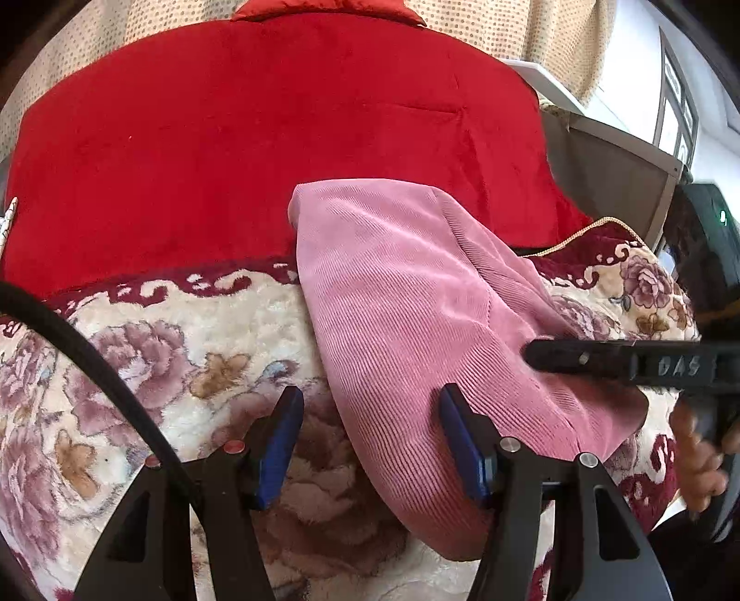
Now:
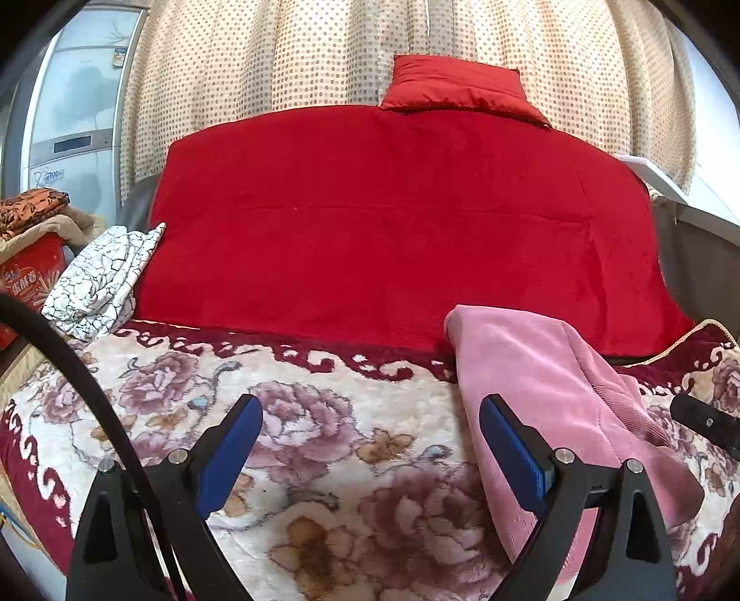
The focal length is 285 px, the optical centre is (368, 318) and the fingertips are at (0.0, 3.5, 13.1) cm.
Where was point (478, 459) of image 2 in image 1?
[326, 370]
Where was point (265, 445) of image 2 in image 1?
[101, 404]
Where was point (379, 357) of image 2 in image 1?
[217, 272]
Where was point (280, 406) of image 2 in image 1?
[113, 353]
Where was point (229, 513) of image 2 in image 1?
[85, 497]
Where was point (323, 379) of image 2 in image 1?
[156, 310]
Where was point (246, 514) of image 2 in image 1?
[98, 493]
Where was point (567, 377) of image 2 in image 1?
[442, 256]
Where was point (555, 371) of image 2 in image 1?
[425, 248]
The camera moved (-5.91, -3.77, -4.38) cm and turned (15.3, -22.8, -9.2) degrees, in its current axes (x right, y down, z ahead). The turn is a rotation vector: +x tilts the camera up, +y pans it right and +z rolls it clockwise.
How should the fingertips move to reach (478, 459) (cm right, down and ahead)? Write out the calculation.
In image 1: (326, 370)
Lens distortion: too large to triangulate
Estimated depth ≈ 20.8 cm
Right of the camera ≈ 9.4 cm
Down from the camera ≈ 12.1 cm
From the fingertips = (right, down, depth) - fingertips = (9.4, 12.1, 20.8) - (0.0, 3.5, 13.1) = (9.4, 8.6, 7.7) cm
Is that point where the fingertips would close? no
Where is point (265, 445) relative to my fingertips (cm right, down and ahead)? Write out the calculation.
In image 1: (101, 404)
Lens distortion: too large to triangulate
Estimated depth ≈ 24.2 cm
Right of the camera ≈ -10.0 cm
Down from the camera ≈ 12.3 cm
From the fingertips = (right, down, depth) - fingertips = (-10.0, 12.3, 24.2) - (0.0, 3.5, 13.1) = (-10.0, 8.8, 11.1) cm
Is that point where the fingertips would close? no
